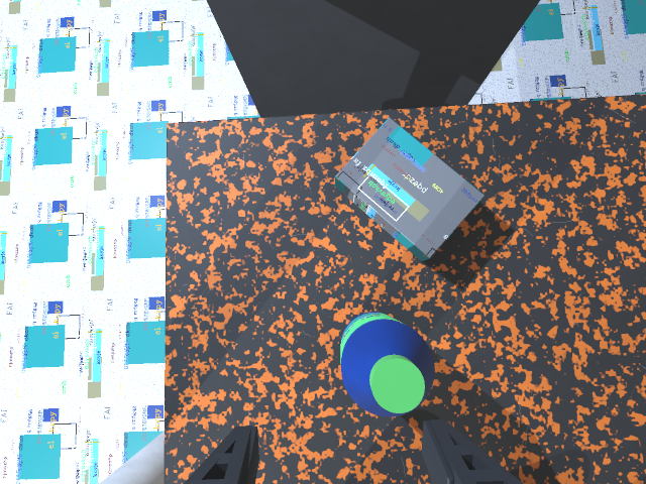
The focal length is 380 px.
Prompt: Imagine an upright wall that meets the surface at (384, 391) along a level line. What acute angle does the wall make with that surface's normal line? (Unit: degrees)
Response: 0

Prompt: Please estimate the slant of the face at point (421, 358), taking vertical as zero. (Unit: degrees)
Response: 32

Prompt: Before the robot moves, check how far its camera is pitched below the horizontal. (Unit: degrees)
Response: 83

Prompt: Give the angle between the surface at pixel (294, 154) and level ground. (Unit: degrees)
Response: 0

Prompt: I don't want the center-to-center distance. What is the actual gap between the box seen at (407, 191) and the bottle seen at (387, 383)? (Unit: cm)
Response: 6.2

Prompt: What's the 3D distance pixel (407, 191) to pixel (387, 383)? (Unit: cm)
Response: 18.7

